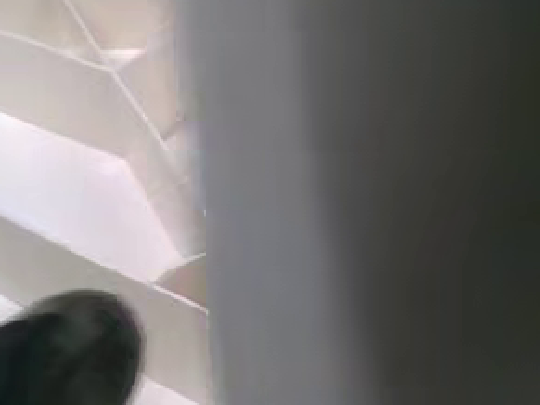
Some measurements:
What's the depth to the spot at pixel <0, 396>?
2.9 inches.
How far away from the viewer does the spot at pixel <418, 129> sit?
3.1 inches.
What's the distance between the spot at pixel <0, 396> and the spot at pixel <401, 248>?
1.7 inches.
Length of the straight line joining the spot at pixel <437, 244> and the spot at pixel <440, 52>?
0.8 inches.
